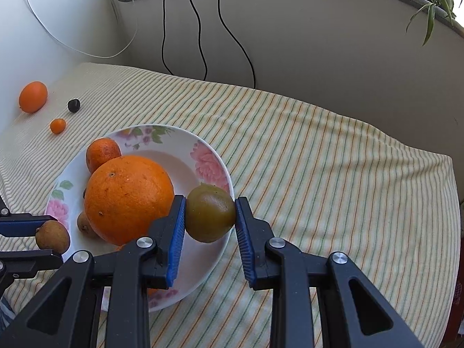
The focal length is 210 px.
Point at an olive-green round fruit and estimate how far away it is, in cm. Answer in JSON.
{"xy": [210, 218], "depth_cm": 11.2}
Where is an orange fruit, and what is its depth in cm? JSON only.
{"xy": [33, 96], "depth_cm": 32.8}
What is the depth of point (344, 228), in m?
0.149
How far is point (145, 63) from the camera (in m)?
0.557
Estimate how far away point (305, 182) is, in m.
0.185
